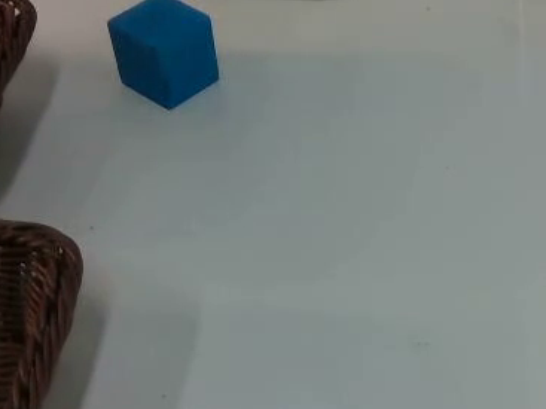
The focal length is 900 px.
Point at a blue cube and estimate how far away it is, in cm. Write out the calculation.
Pixel: (165, 51)
Edges: (119, 75), (212, 25)
Span in the image = √((212 − 119)² + (75 − 25)²) = 106 px
True span ≈ 7.5 cm
Distance = focal length × true span / span in the image = 900 × 7.5 / 106 = 63.7 cm
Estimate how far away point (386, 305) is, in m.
0.513
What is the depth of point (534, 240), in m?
0.547
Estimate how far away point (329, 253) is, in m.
0.539
